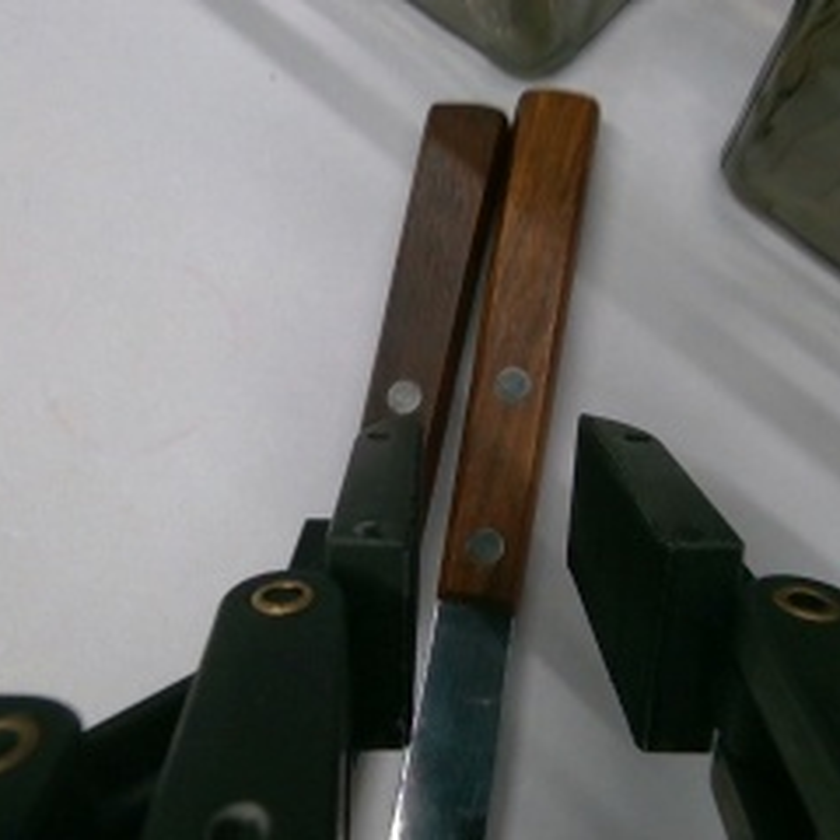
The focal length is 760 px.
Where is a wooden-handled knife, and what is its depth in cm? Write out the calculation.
Pixel: (523, 316)
Edge pixels: (459, 461), (538, 475)
Span in pixels = sqrt((538 - 459)**2 + (475 - 461)**2) = 80 px
True span ~ 1.3 cm
Depth = focal length * true span / span in pixels = 760 * 1.3 / 80 = 12.3 cm
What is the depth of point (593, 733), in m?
0.120
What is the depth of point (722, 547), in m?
0.071
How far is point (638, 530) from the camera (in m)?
0.077
